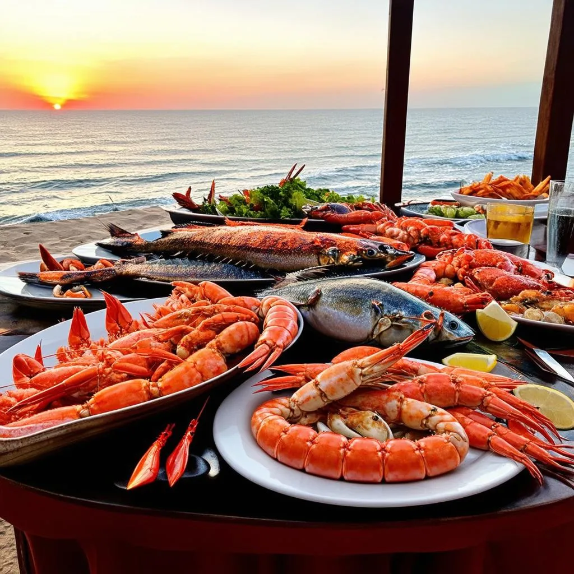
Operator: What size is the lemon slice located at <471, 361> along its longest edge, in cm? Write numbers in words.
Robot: six centimetres
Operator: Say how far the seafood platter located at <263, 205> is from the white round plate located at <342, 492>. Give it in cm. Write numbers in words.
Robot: seventy-seven centimetres
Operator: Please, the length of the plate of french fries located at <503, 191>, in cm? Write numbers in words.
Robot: twenty-one centimetres
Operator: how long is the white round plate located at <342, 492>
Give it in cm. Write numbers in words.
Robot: twenty-nine centimetres
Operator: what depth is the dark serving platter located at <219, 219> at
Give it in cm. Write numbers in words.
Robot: one hundred thirty centimetres
